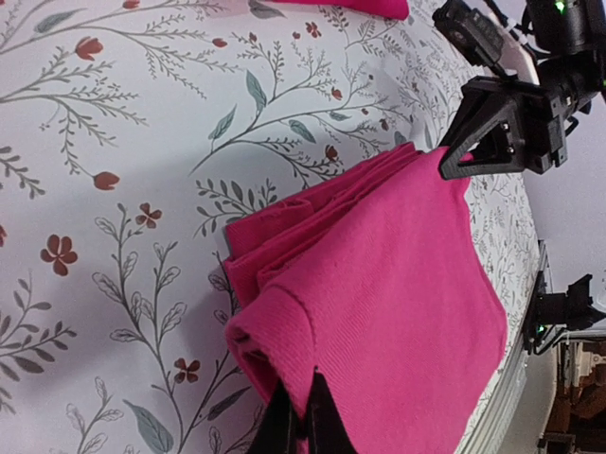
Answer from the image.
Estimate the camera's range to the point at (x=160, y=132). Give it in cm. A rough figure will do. 15 cm
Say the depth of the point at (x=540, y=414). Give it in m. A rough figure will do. 0.56 m
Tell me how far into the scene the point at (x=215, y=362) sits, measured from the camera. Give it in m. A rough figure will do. 0.15 m
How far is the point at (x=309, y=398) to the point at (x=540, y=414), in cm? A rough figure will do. 89 cm
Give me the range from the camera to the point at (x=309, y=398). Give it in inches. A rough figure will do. 3 in
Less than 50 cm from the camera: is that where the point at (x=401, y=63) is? yes
